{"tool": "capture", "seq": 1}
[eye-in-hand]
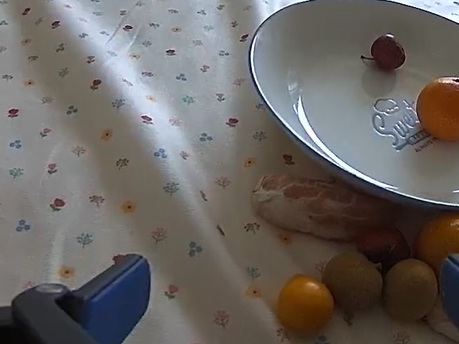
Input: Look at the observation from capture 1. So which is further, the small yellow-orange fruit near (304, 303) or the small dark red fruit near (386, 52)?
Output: the small dark red fruit
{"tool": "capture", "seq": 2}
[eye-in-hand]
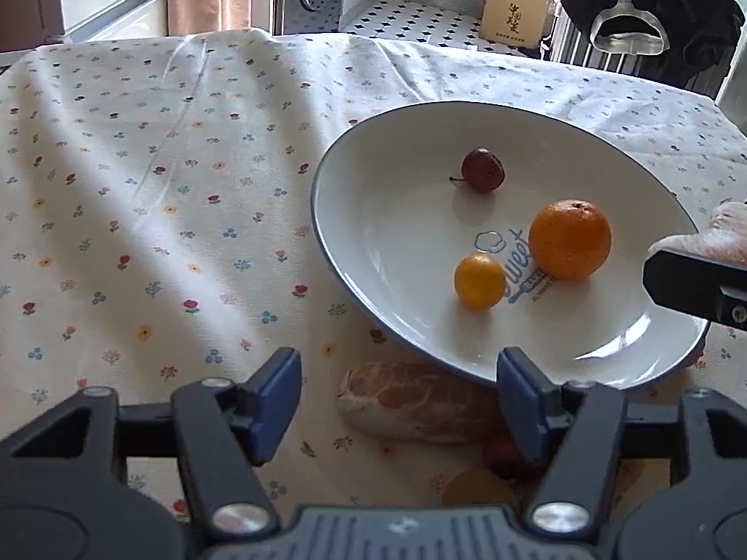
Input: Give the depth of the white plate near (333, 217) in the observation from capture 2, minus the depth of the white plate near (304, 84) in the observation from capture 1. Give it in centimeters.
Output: -8.9 centimeters
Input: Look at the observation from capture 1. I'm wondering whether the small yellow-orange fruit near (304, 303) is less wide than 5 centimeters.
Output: yes
